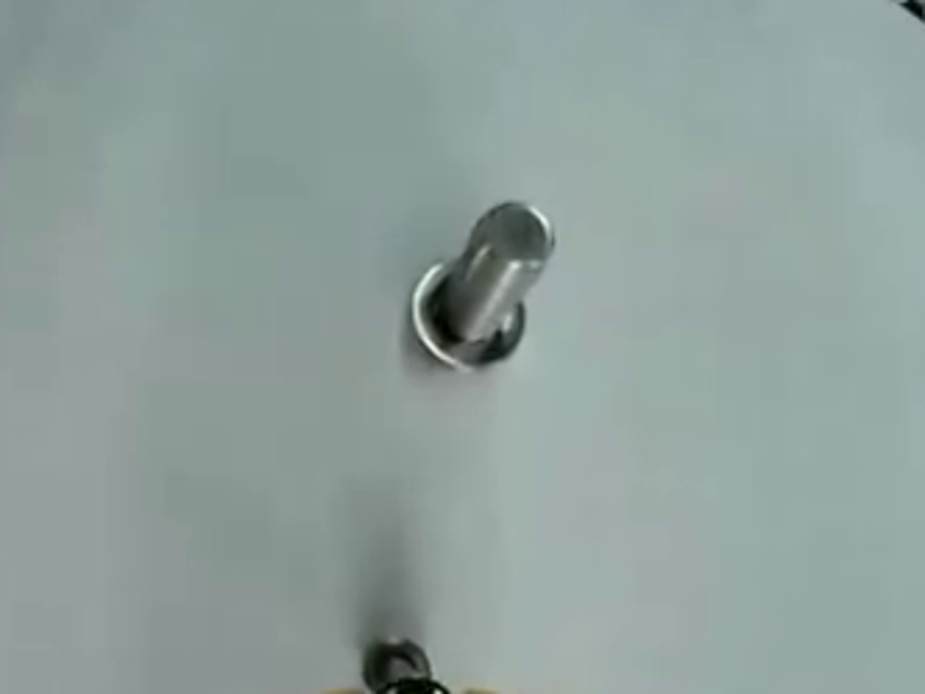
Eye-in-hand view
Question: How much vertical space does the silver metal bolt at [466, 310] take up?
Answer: 2.6in

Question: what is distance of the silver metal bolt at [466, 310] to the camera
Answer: 6.3in

